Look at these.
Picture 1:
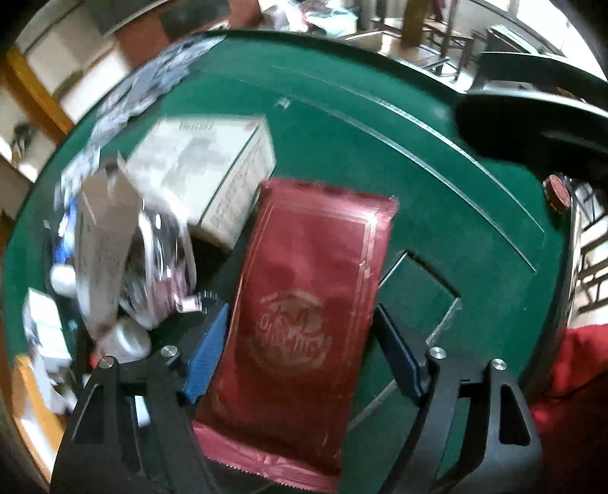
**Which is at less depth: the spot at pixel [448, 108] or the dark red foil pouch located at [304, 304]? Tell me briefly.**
The dark red foil pouch located at [304, 304] is closest.

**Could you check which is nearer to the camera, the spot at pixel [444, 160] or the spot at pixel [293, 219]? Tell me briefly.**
The closer one is the spot at pixel [293, 219].

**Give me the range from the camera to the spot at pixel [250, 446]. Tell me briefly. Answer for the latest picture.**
That's 8.6 centimeters.

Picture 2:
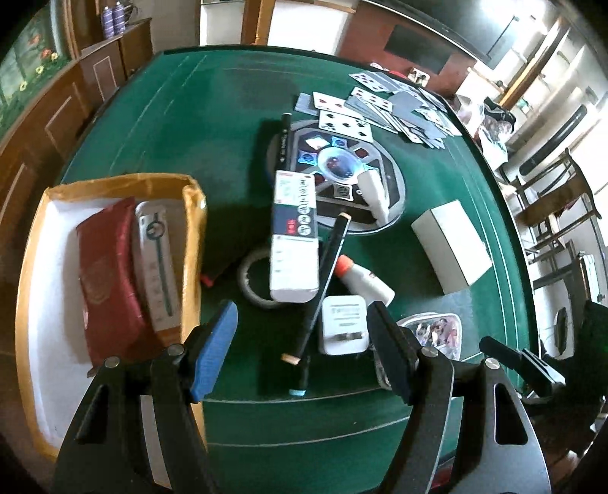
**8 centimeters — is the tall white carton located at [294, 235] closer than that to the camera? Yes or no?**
No.

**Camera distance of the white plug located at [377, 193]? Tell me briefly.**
I'd say 25.3 centimeters.

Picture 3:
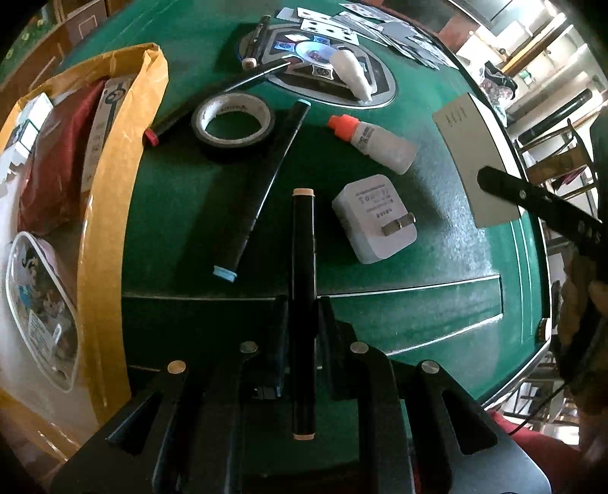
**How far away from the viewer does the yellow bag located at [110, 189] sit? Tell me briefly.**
It's 9.5 centimeters away.

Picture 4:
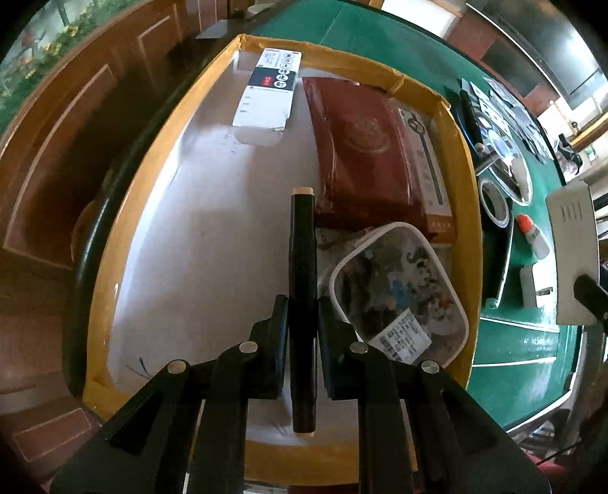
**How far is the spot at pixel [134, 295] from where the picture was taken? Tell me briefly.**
Around 12.2 centimeters.

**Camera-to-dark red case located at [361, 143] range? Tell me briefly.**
It's about 15.0 centimeters away.

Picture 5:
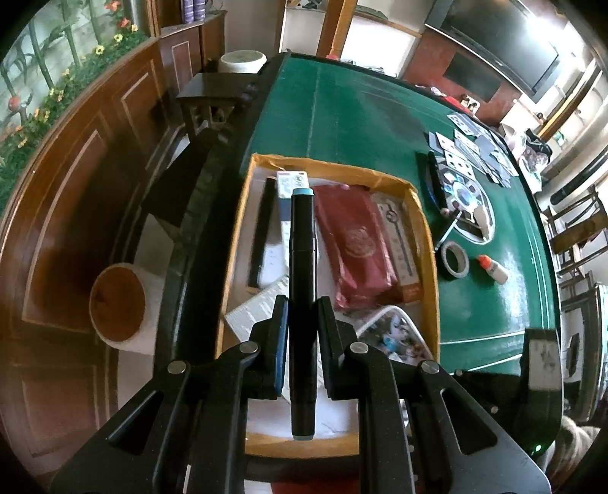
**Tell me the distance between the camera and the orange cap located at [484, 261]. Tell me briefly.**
Looks like 30.1 centimeters.

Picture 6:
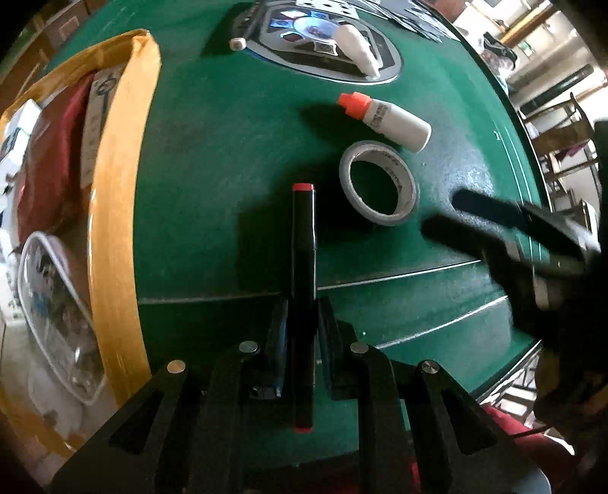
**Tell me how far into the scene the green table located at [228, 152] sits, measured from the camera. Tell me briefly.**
About 14.0 centimeters.

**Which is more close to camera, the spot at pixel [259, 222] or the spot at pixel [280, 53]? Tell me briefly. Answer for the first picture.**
Pretty sure it's the spot at pixel [259, 222].

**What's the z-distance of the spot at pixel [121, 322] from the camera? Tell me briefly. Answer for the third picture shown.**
10.6 centimeters or so.

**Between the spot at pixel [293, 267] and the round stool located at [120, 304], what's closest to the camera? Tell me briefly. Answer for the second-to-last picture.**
The spot at pixel [293, 267] is closest.

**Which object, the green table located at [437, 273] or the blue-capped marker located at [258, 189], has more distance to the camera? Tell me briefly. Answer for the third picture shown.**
The green table.

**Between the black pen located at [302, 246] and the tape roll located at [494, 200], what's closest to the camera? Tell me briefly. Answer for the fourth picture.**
That's the black pen.

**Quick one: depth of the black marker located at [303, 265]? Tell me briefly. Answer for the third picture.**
The depth is 12.0 centimeters.

